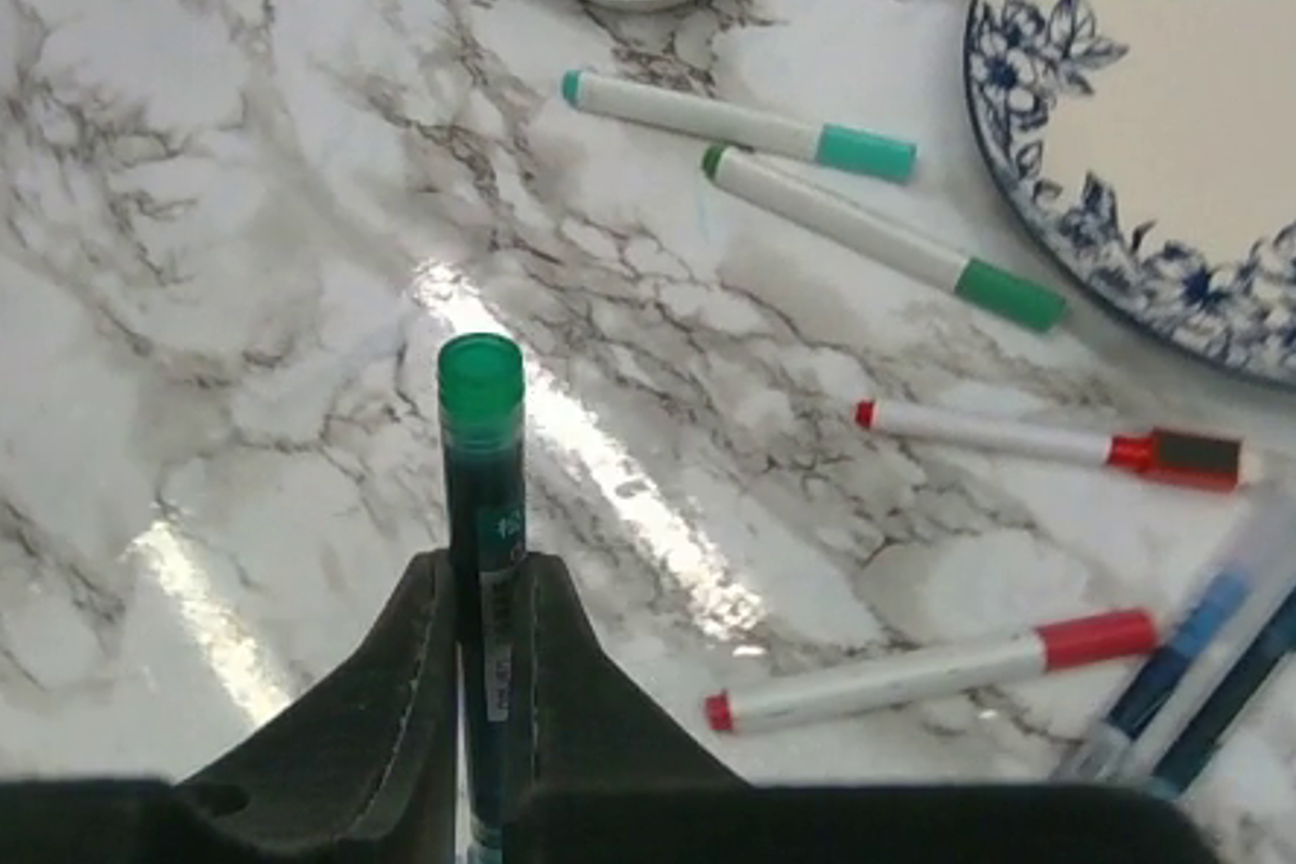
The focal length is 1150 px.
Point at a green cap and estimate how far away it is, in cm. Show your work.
Pixel: (990, 287)
Edge pixels: (962, 276), (1059, 317)
Apparent size = sqrt((1059 - 962)**2 + (317 - 276)**2) = 105 px
Actual size ~ 3.0 cm
Depth = focal length * actual size / apparent size = 1150 * 3.0 / 105 = 32.9 cm
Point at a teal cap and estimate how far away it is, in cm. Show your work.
Pixel: (847, 150)
Edge pixels: (817, 142), (911, 165)
Apparent size = sqrt((911 - 817)**2 + (165 - 142)**2) = 97 px
Actual size ~ 3.1 cm
Depth = focal length * actual size / apparent size = 1150 * 3.1 / 97 = 36.8 cm
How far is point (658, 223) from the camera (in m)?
0.386
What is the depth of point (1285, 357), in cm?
31.4
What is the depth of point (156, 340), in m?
0.411
